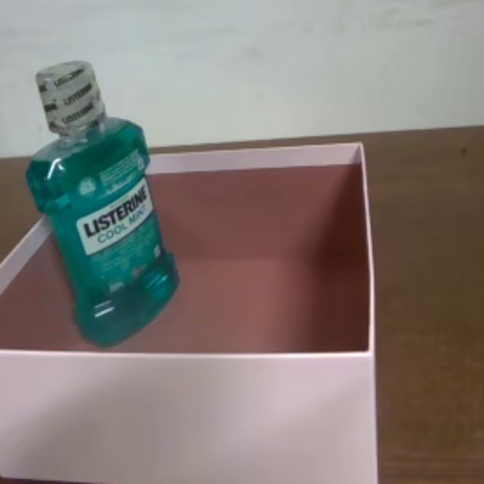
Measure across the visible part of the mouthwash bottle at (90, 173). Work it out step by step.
True size: about 17.4 cm
Edges: (55, 67), (142, 328)
Apparent size = sqrt((142 - 55)^2 + (328 - 67)^2) = 275 px
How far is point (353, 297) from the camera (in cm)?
38.0
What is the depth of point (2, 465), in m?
0.28
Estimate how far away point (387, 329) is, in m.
0.35
